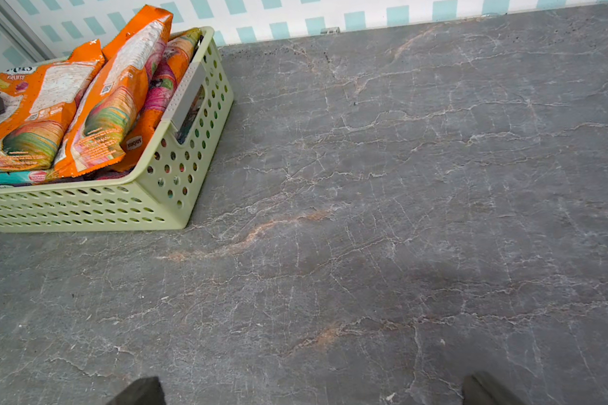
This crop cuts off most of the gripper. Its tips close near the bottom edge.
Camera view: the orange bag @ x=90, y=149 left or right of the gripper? left
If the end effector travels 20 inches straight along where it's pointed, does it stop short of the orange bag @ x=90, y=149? No.
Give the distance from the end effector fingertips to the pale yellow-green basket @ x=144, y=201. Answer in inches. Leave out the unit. 9.7
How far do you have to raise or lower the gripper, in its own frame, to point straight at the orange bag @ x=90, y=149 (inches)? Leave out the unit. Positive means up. 0.6
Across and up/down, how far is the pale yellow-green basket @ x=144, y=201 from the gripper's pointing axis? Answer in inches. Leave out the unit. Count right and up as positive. -5.9, -1.0
